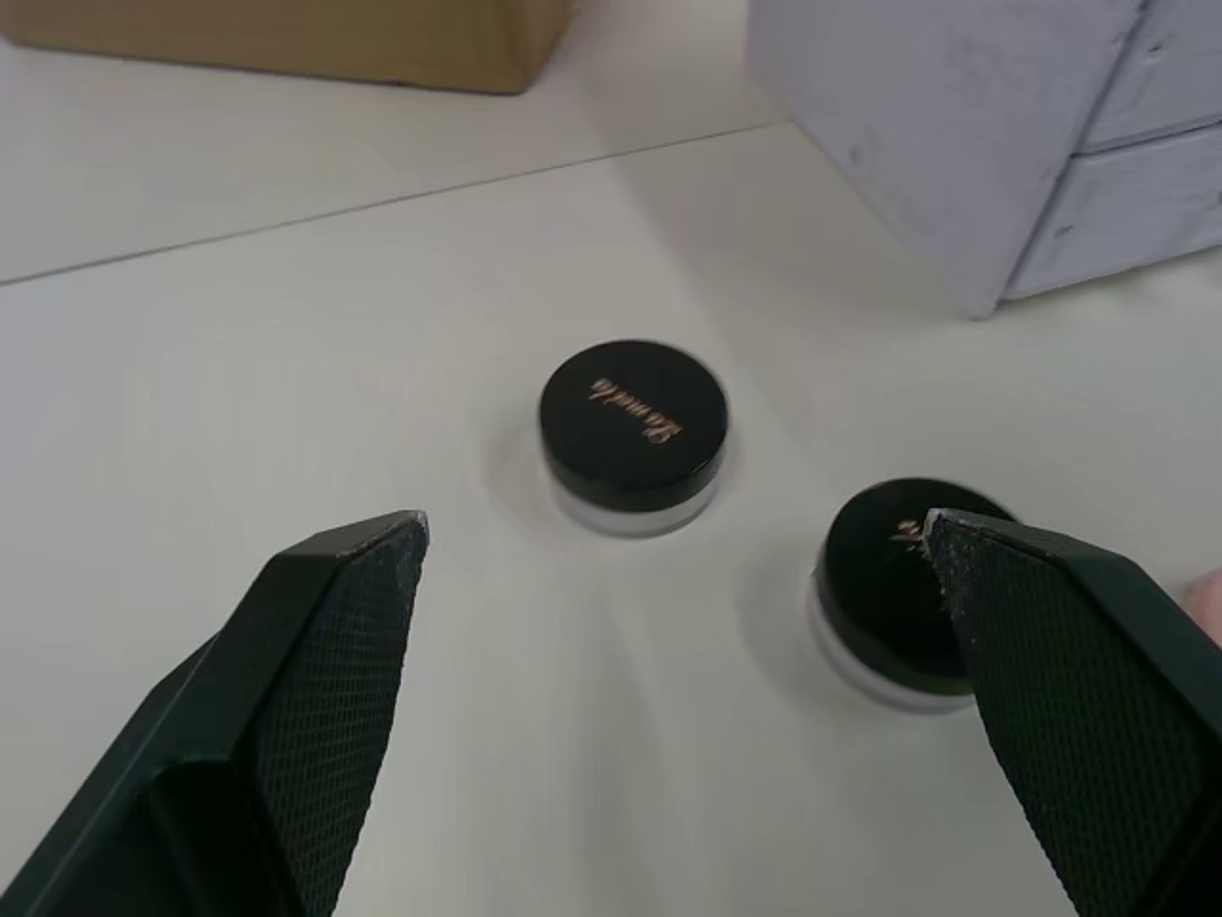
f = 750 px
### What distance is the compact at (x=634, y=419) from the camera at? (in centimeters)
20.2

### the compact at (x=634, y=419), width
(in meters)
0.048

